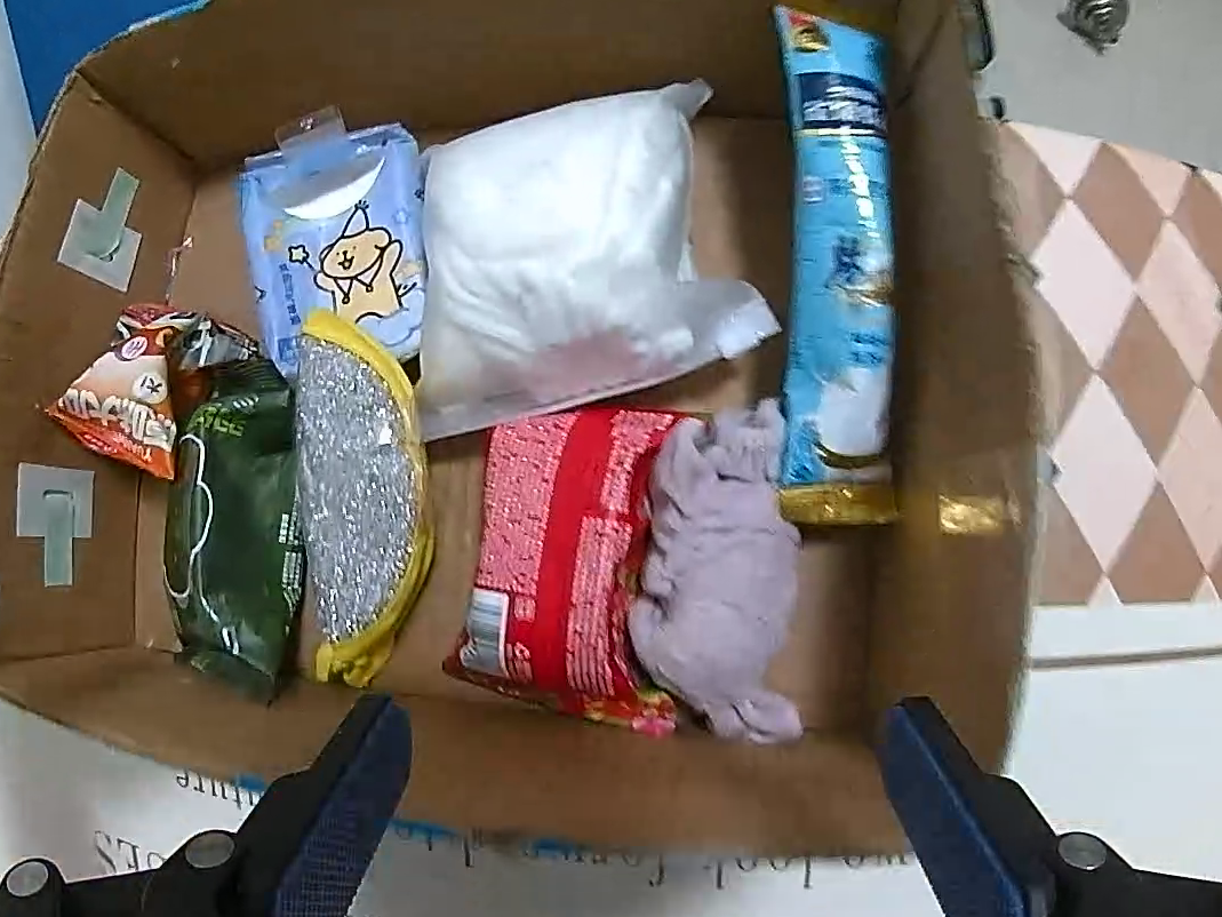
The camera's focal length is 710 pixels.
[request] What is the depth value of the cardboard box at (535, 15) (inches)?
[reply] 7.2 inches.
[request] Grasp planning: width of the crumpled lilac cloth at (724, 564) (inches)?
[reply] 1.7 inches.
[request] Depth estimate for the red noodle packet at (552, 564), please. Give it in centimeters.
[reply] 19.4 centimeters.
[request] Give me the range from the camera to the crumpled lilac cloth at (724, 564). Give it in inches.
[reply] 7.2 inches.
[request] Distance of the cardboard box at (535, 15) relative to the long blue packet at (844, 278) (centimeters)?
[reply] 13.2 centimeters.
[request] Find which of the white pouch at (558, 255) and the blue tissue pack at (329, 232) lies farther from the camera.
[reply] The blue tissue pack.
